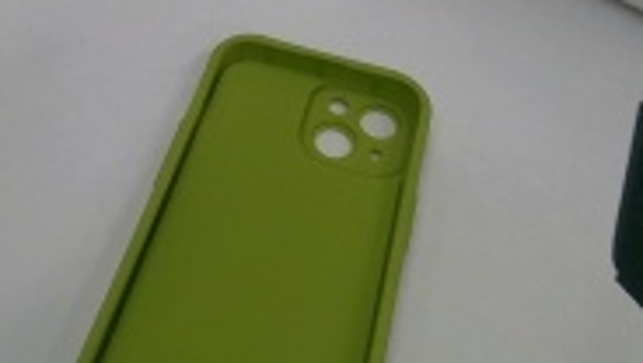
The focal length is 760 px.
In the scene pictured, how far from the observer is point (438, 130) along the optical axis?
26.9cm

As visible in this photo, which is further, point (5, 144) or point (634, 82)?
point (634, 82)

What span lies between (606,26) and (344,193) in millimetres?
136

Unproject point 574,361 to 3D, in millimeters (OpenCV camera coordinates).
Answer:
(68, 49, 233)

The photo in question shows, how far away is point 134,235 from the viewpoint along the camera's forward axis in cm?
22.2

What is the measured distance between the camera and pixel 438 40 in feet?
0.960

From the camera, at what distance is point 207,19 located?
0.923 ft

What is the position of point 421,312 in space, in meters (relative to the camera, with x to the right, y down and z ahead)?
(0.027, 0.037, 0.232)

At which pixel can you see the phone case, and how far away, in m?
(256, 280), 0.226 m

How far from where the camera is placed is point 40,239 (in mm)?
222

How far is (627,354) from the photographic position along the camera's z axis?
0.236 meters

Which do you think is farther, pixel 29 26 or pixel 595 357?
pixel 29 26

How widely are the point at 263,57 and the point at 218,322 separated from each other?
0.324ft

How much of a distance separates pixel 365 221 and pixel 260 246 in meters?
0.034

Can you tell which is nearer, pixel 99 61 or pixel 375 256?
pixel 375 256

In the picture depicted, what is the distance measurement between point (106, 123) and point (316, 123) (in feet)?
0.233

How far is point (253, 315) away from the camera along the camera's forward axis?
220 millimetres

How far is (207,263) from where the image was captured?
22.6 centimetres
